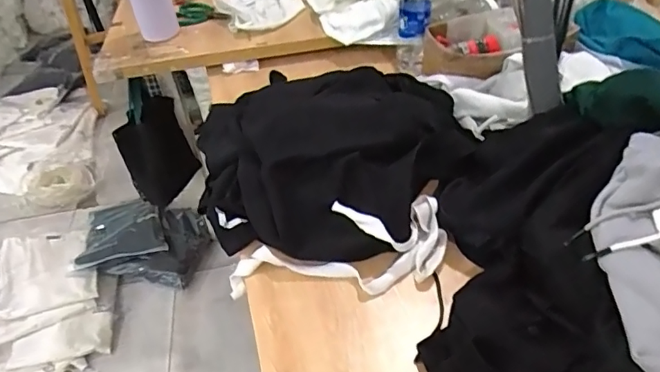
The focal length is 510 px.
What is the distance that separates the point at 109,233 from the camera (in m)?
1.581

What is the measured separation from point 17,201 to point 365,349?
5.550ft

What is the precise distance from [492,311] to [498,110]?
0.372 meters

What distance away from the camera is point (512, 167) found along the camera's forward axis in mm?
647

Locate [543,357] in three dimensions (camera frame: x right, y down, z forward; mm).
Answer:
(206, 165, 488)

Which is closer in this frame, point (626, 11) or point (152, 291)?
point (626, 11)

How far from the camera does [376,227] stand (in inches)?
24.60

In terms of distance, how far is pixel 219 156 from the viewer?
30.49 inches

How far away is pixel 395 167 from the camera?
2.228 feet

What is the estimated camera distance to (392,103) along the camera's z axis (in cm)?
71.1

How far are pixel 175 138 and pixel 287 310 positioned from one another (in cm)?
83.0

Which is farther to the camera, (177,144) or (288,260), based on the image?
(177,144)

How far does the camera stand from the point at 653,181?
0.497 m

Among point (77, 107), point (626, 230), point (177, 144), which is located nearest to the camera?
point (626, 230)

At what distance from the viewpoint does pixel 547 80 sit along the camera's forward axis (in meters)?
0.700

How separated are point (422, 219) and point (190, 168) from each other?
0.882 meters

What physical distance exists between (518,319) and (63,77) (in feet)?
7.972

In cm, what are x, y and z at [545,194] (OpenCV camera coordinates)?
(25.9, 1.0, 61.0)

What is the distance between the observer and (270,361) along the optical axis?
1.846 ft

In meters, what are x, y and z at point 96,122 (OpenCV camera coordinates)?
(-0.993, -0.269, 2.155)

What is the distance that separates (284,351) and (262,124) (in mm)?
326

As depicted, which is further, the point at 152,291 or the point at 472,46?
the point at 152,291

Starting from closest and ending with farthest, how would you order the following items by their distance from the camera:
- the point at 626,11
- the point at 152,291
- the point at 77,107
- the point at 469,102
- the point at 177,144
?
1. the point at 469,102
2. the point at 626,11
3. the point at 177,144
4. the point at 152,291
5. the point at 77,107
